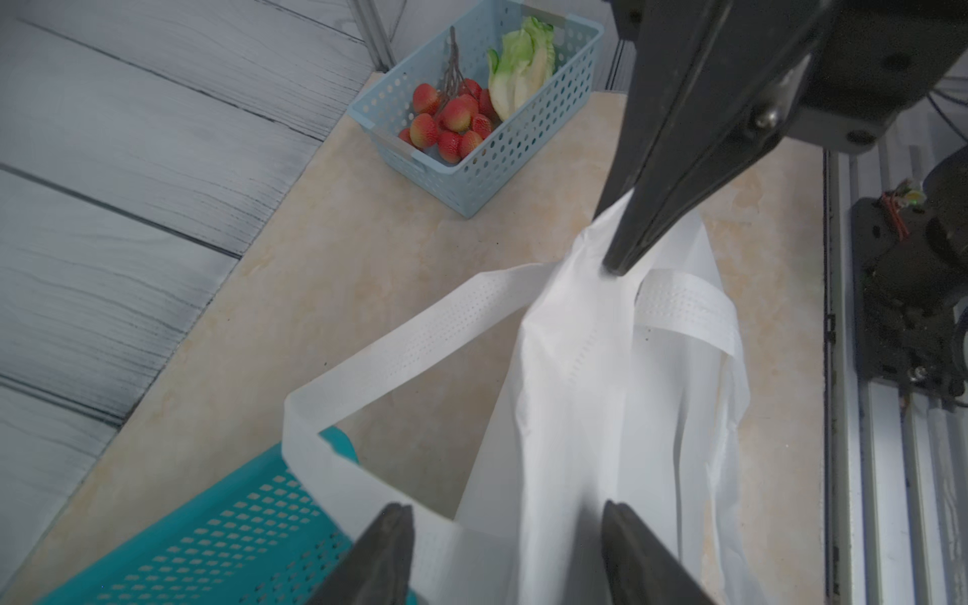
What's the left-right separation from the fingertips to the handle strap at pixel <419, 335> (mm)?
left: 34 mm

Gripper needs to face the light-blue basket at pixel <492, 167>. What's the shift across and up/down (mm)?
left: 2 mm, then up: 56 mm

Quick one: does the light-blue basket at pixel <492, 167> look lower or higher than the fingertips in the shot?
higher

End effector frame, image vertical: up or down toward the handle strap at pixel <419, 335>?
up

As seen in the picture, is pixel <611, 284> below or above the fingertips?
above

